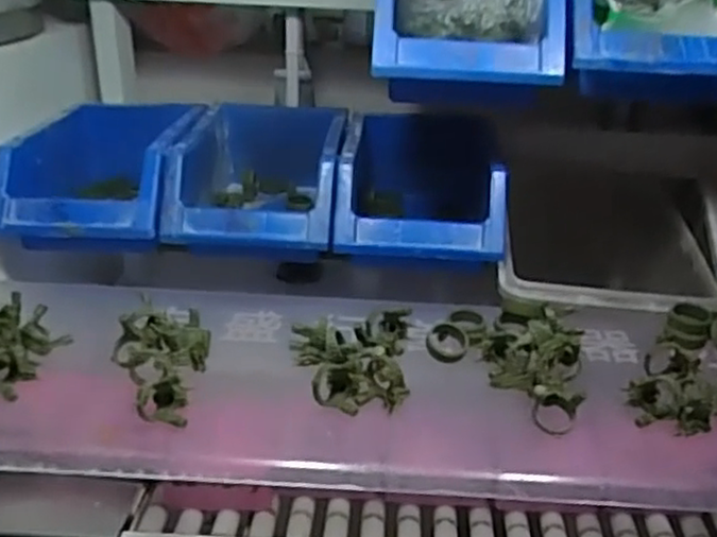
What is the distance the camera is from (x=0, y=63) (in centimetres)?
55.5

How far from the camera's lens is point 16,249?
1.897 ft

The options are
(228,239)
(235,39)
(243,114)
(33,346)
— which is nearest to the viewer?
(33,346)

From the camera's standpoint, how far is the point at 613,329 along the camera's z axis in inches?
19.36

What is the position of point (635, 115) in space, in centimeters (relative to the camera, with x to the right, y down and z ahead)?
(24.3, -13.4, 64.2)

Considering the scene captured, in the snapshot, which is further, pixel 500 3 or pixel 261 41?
pixel 261 41

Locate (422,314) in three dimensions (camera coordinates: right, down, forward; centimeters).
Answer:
(4.4, 3.2, 50.6)

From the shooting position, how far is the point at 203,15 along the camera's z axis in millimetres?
703

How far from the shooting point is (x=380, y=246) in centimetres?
53.0

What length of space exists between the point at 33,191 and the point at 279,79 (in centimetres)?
22.6

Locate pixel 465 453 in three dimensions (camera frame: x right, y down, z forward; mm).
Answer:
(70, 121, 483)

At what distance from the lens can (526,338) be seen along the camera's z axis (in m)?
0.434

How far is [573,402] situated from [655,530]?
141mm

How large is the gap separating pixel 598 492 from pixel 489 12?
29.5 cm

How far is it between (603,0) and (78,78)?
454mm

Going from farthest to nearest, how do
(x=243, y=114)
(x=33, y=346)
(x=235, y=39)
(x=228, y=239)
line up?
(x=235, y=39)
(x=243, y=114)
(x=228, y=239)
(x=33, y=346)

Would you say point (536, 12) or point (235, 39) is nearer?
point (536, 12)

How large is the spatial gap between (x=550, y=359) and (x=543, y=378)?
14mm

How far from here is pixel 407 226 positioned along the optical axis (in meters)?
0.529

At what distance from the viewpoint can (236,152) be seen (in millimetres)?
671

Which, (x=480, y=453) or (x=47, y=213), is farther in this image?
(x=47, y=213)

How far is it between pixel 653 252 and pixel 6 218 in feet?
1.727

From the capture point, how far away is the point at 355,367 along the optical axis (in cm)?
42.3
